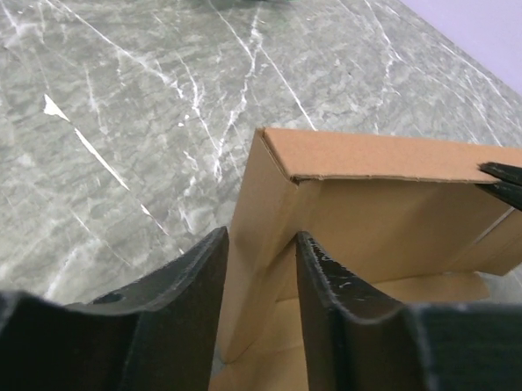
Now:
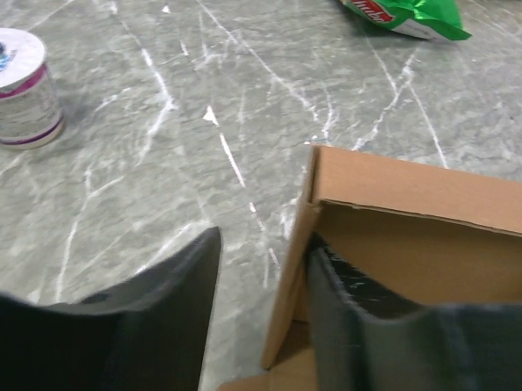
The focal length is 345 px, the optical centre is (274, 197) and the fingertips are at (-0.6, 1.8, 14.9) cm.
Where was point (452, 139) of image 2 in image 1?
[310, 99]
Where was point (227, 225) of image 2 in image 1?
[123, 237]
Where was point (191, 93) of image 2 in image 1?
[13, 81]
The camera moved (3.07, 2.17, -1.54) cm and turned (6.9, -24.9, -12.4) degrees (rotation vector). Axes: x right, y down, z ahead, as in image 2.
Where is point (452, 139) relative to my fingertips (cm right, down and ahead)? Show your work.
Match in image 1: (310, 99)
Lens distortion: small
With the camera's turn undone = (310, 99) rotated by (-6.9, 24.9, 12.4) degrees = (496, 160)
Disparity in x = 496 - 452 = 44 px
Pixels from centre = 496 - 274 = 222 px
Depth = (focal length × move right - pixels from centre × move ahead) / disparity = (345 × 3.07 - 222 × (-1.54)) / 44 = (1059.15 - (-341.88)) / 44 = 1401.03 / 44 = 31.8 cm
Right of the camera = (x - centre x) × depth / focal length = (452 - 274) × 31.8 / 345 = 16.4 cm
Down from the camera = (y - centre y) × depth / focal length = (139 - 197) × 31.8 / 345 = -5.3 cm
Offset = (right, down, depth) - fingertips = (16.4, -5.3, 31.8) - (-0.6, 1.8, 14.9) = (17.0, -7.1, 16.9) cm
Is that point where the fingertips would close? no
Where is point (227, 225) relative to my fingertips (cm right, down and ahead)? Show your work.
Match in image 1: (123, 237)
Lens distortion: small
With the camera's turn undone = (123, 237) rotated by (-6.9, 24.9, 12.4) degrees = (271, 259)
Disparity in x = 271 - 227 = 44 px
Pixels from centre = 271 - 274 = -3 px
Depth = (focal length × move right - pixels from centre × move ahead) / disparity = (345 × 3.07 - (-3) × (-1.54)) / 44 = (1059.15 - 4.62) / 44 = 1054.53 / 44 = 24.0 cm
Right of the camera = (x - centre x) × depth / focal length = (227 - 274) × 24.0 / 345 = -3.3 cm
Down from the camera = (y - centre y) × depth / focal length = (225 - 197) × 24.0 / 345 = 1.9 cm
Offset = (right, down, depth) - fingertips = (-3.3, 1.9, 24.0) - (-0.6, 1.8, 14.9) = (-2.7, 0.1, 9.1) cm
Is that point where the fingertips would close? no
